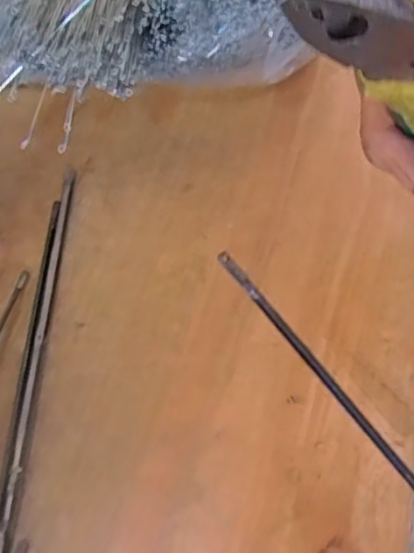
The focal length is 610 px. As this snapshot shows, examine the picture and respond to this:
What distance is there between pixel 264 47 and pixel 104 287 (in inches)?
5.72

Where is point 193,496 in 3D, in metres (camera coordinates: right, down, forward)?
(-0.004, 0.082, 0.244)

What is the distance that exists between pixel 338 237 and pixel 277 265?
33 millimetres

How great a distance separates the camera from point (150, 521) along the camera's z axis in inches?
9.53

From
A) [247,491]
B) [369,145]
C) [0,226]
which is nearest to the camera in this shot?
[369,145]

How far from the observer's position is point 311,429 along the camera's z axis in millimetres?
254

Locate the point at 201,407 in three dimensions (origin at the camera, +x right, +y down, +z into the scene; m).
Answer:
(-0.002, 0.053, 0.258)

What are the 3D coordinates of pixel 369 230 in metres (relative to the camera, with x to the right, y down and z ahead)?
(0.079, -0.022, 0.291)

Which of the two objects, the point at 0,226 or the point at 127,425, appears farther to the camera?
the point at 0,226

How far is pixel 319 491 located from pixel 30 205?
7.59 inches

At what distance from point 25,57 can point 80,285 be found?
0.386 feet

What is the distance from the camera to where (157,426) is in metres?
0.26

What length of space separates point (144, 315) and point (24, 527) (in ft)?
0.30

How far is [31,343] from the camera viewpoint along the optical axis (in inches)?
11.10

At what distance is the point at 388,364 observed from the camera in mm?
263

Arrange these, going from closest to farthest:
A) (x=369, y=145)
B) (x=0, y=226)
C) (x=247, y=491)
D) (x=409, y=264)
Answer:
1. (x=369, y=145)
2. (x=247, y=491)
3. (x=409, y=264)
4. (x=0, y=226)

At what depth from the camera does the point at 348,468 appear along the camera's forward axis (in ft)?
0.81

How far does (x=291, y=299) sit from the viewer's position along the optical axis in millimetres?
280

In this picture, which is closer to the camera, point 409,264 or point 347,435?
point 347,435

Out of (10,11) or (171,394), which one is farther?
(10,11)

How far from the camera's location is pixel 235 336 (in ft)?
0.91

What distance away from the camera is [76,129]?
33.1 centimetres

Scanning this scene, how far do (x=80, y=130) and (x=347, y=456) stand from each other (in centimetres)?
21.2
